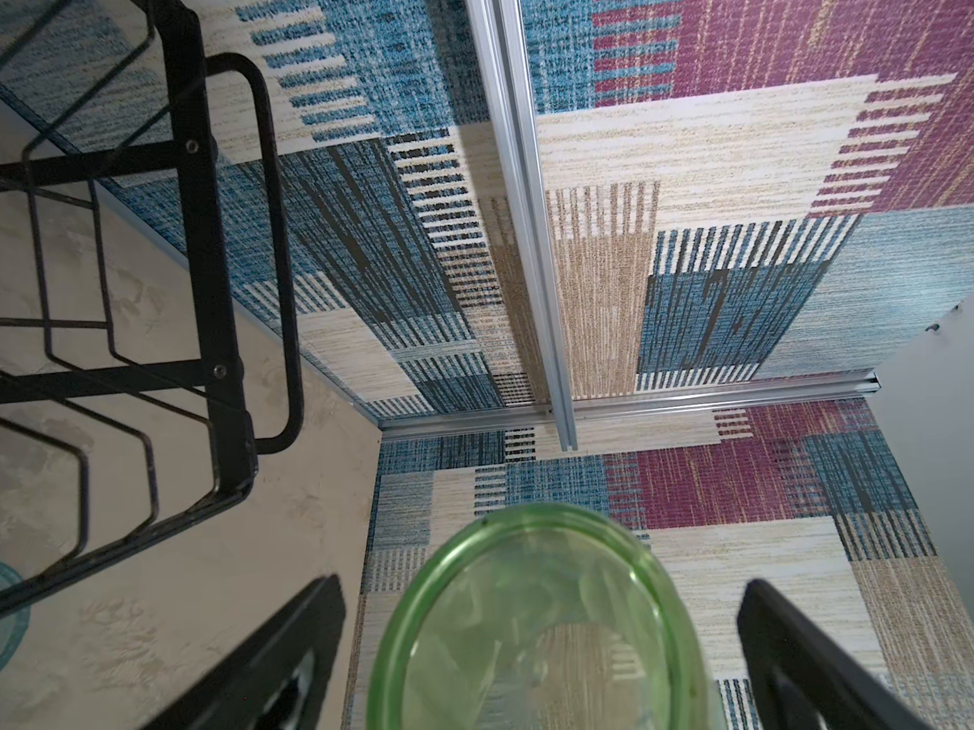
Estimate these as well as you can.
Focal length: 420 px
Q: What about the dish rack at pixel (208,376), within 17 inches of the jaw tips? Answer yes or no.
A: Yes.
